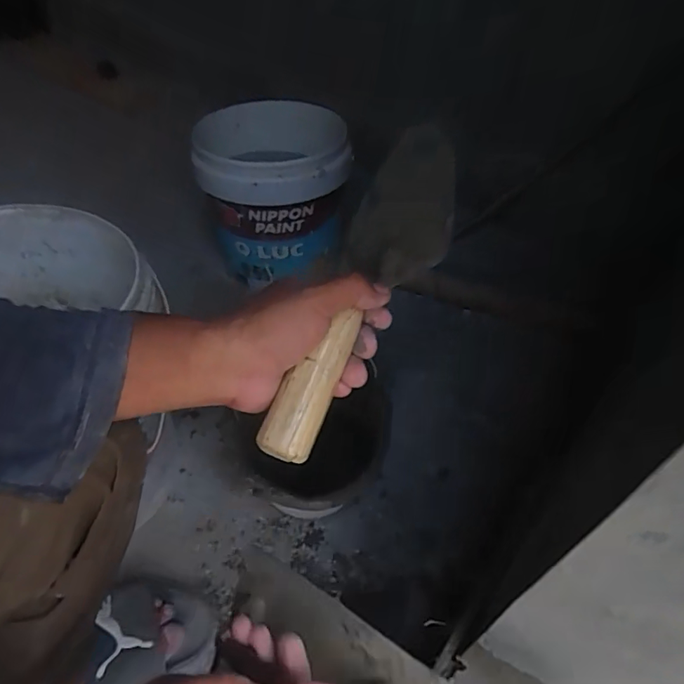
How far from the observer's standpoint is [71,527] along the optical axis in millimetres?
321

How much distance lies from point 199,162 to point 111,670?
0.746 m

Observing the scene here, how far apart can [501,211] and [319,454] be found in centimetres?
74.1

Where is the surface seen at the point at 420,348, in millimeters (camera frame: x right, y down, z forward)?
(146, 12, 918)

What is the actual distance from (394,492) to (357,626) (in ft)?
1.382

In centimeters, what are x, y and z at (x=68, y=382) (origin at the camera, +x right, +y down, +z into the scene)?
(-15.0, 2.2, 27.0)

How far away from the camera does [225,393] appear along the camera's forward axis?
0.292 m

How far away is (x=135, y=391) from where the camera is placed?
0.282 metres

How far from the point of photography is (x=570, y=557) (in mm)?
256

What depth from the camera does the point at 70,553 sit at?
333 millimetres

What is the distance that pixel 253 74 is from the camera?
3.698ft

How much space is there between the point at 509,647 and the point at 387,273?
0.934 ft

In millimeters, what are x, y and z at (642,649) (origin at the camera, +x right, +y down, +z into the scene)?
(153, 156, 251)

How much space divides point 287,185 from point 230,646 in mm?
695

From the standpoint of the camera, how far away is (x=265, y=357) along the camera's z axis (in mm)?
285

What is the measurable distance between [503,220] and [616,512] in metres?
0.981

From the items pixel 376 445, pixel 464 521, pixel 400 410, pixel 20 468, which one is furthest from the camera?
pixel 400 410

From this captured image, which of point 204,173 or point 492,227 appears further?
point 492,227

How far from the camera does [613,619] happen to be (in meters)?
0.257

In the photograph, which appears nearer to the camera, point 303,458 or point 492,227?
point 303,458

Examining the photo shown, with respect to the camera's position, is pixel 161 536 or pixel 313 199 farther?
pixel 313 199

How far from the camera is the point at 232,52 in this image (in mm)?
1127

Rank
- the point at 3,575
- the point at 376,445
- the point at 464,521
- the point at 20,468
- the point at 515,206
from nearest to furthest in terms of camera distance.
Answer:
the point at 20,468 < the point at 3,575 < the point at 376,445 < the point at 464,521 < the point at 515,206
